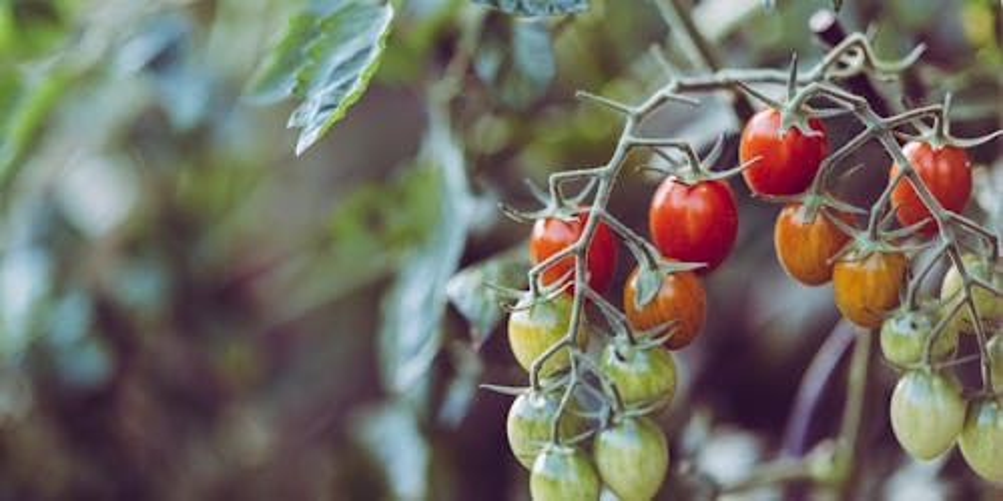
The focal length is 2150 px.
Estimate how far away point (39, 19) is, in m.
1.013
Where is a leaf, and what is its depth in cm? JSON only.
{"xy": [426, 267], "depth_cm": 85.7}
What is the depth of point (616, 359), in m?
0.649
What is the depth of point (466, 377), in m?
0.903
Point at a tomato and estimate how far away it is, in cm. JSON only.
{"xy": [695, 221], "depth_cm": 65.6}
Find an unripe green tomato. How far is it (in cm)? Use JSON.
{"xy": [927, 413], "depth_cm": 63.3}
